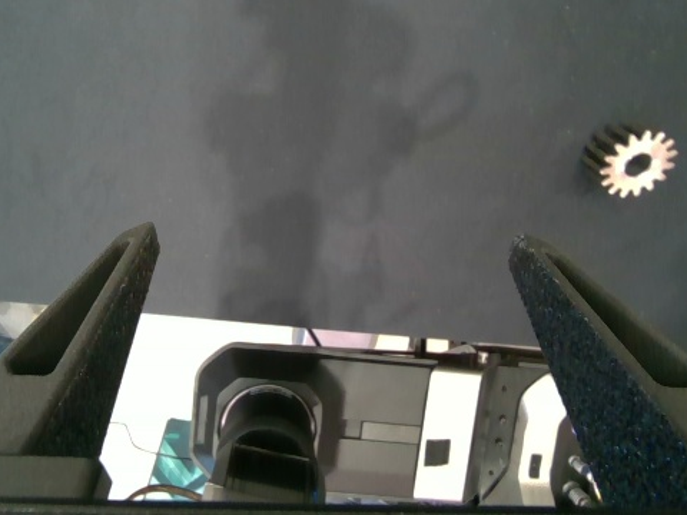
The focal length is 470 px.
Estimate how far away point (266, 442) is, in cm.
37.6
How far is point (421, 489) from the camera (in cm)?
47.9
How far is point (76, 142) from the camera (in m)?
0.307
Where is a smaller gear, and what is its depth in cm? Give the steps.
Position in the image: (630, 152)
Opposite edges: (621, 196), (635, 127)
Apparent size = √((635 - 621)² + (196 - 127)²) = 70 px
Physical size ≈ 4.2 cm
Distance from the camera = focal length × physical size / apparent size = 470 × 4.2 / 70 = 28.2 cm
